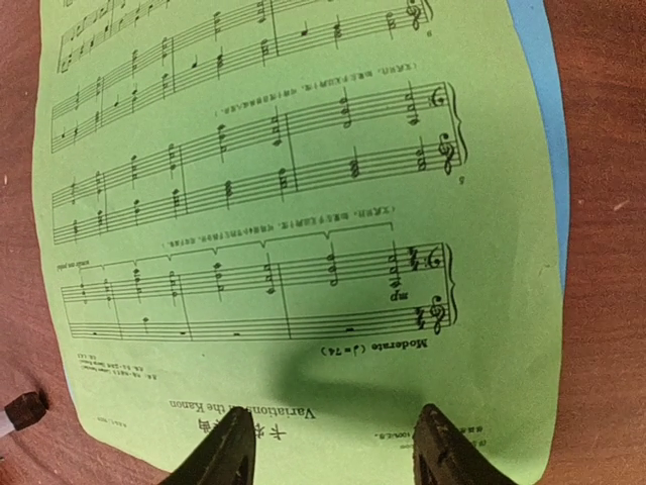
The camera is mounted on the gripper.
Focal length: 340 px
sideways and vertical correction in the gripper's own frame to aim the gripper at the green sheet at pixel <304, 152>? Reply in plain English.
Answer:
To center the green sheet at pixel <304, 152> on the tool axis, the gripper moves 1cm to the left and 7cm up.
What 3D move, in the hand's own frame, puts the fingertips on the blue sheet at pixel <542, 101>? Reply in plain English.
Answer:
The fingertips will meet the blue sheet at pixel <542, 101> after a gripper-frame move of 6cm to the right, 9cm up and 2cm forward.
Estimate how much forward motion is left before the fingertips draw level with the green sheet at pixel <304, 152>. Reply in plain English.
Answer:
The along-axis distance from the fingertips to the green sheet at pixel <304, 152> works out to 3cm.
